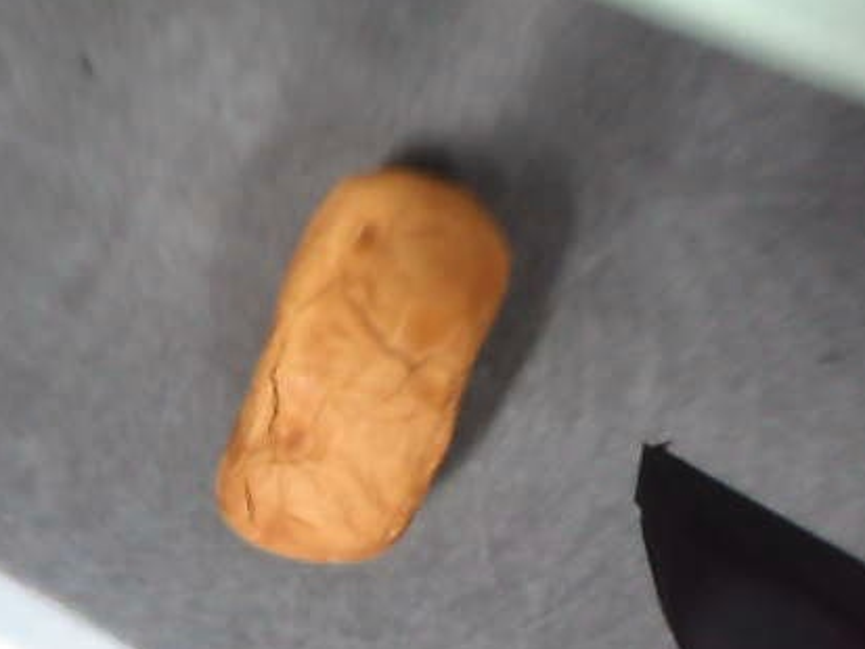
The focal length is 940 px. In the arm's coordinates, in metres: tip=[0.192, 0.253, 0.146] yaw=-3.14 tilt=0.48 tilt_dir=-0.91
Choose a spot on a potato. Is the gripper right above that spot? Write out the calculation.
Potato: at (367, 363)
Spot straight below the gripper: (422, 403)
Error right in the image: about -0.011 m
Error up in the image: about 0.008 m
Image right, in the arm's axes = (cos(yaw), sin(yaw)) = (cos(-3.14), sin(-3.14)) = (-1.000, -0.002)
Image up, in the arm's axes = (-sin(yaw), cos(yaw)) = (0.002, -1.000)
Move = error right * image right + error up * image up = -0.011 * (-1.000, -0.002) + 0.008 * (0.002, -1.000) = (0.011, -0.008) m
Goal = tip + move = (0.192, 0.253) + (0.011, -0.008) = (0.203, 0.245) m
Length of the move = sqrt(0.011^2 + (-0.008)^2) = 0.014 m
Lined up (within 0.02 m)? 0.014 < 0.02, so yes
